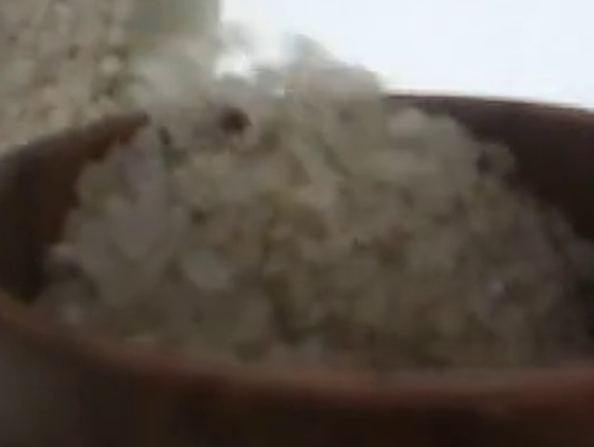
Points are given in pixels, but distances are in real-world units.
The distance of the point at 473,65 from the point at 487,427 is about 0.245 metres.
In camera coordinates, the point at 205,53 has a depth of 0.166 metres.
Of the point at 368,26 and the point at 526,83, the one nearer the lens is the point at 368,26.
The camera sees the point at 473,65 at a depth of 0.296 metres.
